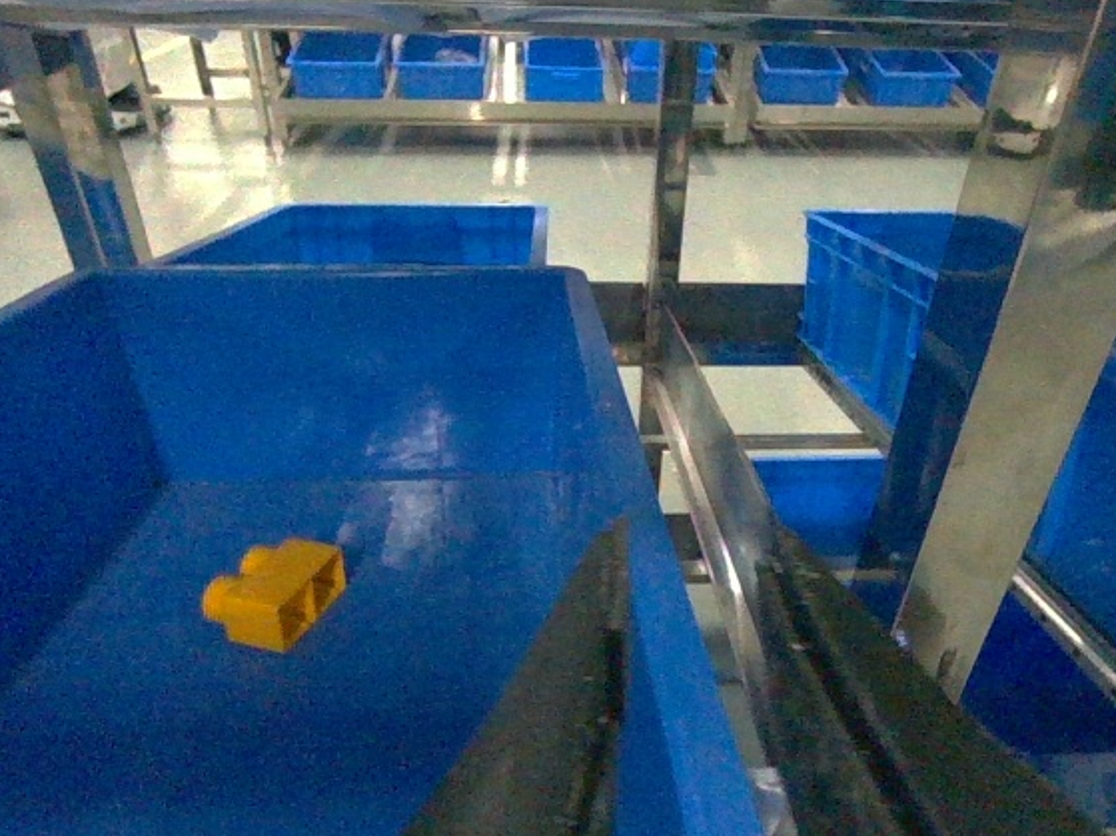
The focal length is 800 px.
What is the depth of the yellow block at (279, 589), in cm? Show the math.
True span ≈ 5.9 cm
Endpoints: (245, 555), (313, 623)
Span in the image = √((313 − 245)² + (623 − 555)²) = 96 px
Depth = focal length × true span ÷ span in the image = 800 × 5.9 ÷ 96 = 49.2 cm
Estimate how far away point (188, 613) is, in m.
0.486
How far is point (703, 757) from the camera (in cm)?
19.5
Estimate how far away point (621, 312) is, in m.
1.072
